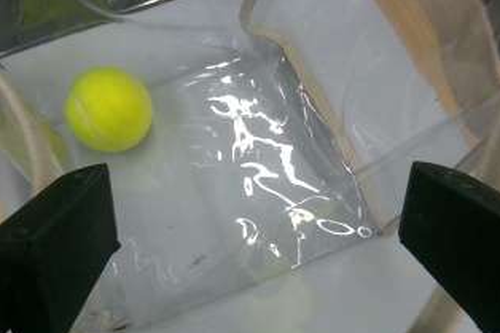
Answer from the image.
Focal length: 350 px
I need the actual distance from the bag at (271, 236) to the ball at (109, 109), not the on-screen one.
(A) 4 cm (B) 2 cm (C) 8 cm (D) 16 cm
(D)
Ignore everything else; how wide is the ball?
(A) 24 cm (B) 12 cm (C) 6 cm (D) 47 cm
(C)
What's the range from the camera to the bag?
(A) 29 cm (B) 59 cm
(A)
